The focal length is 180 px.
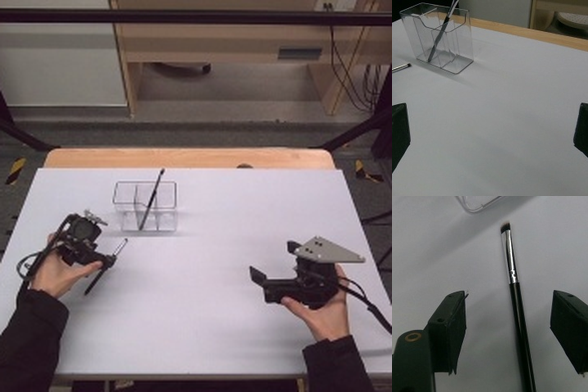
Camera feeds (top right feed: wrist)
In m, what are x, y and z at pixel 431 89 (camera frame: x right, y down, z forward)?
(-0.104, -0.015, 0.311)

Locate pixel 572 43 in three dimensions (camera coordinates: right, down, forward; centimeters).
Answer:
(19.7, -13.3, 44.8)

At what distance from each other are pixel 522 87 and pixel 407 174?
21.5cm

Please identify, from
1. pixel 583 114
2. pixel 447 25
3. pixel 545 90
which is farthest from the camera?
pixel 447 25

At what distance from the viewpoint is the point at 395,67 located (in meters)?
0.362

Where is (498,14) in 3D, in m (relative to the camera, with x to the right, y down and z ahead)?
(0.073, -0.713, 1.526)

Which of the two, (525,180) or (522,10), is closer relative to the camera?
(525,180)

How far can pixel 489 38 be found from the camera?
445mm

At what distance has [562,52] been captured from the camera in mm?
387

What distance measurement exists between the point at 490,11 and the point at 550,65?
137.4 cm

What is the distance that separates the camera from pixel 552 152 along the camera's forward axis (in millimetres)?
222

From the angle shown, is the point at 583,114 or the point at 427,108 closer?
the point at 583,114

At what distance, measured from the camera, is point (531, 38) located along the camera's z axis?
47.3 cm

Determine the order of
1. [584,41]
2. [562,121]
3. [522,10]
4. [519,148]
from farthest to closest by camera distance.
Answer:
[522,10]
[584,41]
[562,121]
[519,148]

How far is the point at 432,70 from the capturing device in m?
0.354

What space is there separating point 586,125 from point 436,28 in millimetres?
273

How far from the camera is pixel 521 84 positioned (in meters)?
0.316

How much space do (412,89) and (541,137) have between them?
0.230 m

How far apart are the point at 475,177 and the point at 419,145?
0.087 metres

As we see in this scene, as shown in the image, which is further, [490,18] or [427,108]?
[490,18]

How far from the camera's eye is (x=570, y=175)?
20.2 centimetres

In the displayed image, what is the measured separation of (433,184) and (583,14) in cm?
145.7

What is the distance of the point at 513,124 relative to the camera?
0.254m
